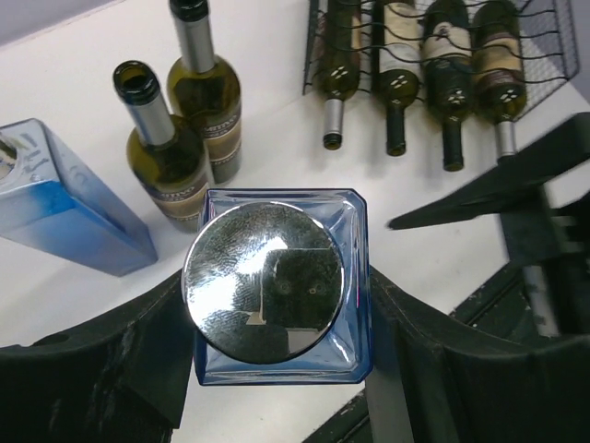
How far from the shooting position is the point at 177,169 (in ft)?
1.058

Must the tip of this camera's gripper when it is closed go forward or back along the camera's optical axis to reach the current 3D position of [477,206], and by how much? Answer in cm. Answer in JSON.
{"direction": "forward", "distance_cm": 6.2}

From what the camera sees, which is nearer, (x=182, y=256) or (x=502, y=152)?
(x=182, y=256)

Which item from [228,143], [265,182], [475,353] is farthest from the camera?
[265,182]

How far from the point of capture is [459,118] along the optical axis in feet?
1.793

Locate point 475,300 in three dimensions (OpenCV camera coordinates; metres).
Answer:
(0.267, 0.112, 0.539)

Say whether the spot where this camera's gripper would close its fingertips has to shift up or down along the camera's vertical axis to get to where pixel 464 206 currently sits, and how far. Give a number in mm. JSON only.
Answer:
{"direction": "up", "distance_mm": 30}

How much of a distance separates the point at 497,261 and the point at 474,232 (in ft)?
0.187

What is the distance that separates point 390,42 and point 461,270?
0.358m

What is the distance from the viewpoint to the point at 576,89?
67.6cm

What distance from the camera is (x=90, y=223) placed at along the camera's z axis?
29.2 cm

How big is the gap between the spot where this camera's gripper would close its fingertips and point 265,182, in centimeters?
40.0

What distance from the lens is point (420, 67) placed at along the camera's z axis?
0.547 metres

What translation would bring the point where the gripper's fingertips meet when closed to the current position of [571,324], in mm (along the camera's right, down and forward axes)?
(162, 37, 54)

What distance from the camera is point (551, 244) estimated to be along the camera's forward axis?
20.2cm

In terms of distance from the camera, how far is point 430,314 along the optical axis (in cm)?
9.2

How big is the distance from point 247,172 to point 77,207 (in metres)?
0.298

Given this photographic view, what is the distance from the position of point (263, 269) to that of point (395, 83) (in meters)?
0.508

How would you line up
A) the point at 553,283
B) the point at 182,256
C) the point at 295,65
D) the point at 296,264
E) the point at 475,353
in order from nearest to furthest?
the point at 475,353
the point at 296,264
the point at 553,283
the point at 182,256
the point at 295,65

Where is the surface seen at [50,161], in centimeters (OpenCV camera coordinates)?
(-16.2, -4.2, 23.3)

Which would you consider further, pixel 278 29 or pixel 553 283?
pixel 278 29

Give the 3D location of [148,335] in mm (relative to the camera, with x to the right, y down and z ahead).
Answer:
(-36, 27, 88)

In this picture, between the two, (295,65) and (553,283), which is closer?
(553,283)

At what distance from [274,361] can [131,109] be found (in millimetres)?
222

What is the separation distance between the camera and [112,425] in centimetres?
7.2

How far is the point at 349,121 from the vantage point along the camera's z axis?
0.585m

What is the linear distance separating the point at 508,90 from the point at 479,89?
0.042 m
